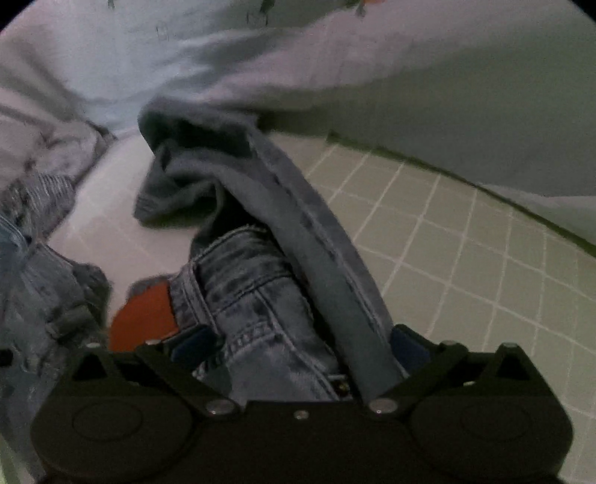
(1) what's the real distance the spot at [346, 109] to the spot at [488, 112]
Roughly is fine.
Solution: Best guess: 11 cm.
(2) how far the spot at [447, 198] from the spot at [396, 70]
Roughly is fine.
Solution: Around 13 cm, point to point.
(3) closer one? the spot at [182, 80] / the spot at [488, 112]
Solution: The spot at [488, 112], I think.
